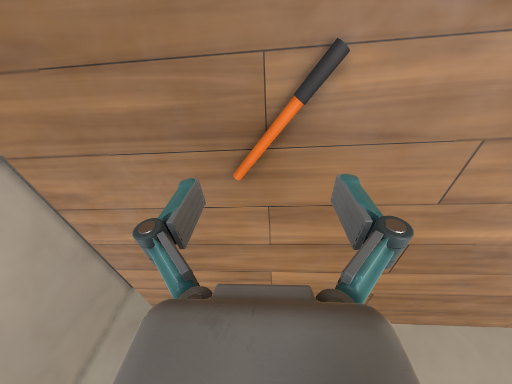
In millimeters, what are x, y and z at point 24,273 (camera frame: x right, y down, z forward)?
(-1324, 466, 1044)

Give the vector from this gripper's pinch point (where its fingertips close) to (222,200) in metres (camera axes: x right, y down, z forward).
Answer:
(-0.056, 0.014, 0.127)

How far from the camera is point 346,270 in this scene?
0.071 metres

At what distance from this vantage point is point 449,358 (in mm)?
1272

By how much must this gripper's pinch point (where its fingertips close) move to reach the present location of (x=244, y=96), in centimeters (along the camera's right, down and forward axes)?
(-1.9, -9.2, 4.3)

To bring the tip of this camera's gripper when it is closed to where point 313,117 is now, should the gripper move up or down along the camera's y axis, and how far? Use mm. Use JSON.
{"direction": "up", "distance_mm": 75}

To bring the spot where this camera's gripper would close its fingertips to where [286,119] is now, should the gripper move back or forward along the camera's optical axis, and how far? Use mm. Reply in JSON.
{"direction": "forward", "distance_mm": 43}

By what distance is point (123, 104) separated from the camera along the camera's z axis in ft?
0.621

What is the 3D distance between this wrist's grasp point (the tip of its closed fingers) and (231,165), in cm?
10.3

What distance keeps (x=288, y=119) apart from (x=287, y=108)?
0.39 inches

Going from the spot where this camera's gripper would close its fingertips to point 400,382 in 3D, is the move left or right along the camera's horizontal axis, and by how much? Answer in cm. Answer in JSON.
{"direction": "right", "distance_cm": 2.2}

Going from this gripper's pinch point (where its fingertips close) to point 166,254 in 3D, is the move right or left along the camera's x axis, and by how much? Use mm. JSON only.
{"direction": "left", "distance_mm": 48}

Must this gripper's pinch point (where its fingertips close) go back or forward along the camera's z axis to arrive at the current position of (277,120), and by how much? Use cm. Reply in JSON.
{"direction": "forward", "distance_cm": 4.6}

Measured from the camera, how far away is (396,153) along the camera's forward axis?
207 millimetres

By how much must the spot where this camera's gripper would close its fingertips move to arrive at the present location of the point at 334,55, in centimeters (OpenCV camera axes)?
(5.5, -10.7, 1.0)

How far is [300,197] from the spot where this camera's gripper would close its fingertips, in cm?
12.9

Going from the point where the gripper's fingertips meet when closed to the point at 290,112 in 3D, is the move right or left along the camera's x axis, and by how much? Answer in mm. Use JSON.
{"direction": "right", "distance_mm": 26}

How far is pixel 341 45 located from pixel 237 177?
0.507 feet

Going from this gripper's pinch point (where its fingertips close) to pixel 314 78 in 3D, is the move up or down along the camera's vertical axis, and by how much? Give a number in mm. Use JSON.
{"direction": "up", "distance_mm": 95}
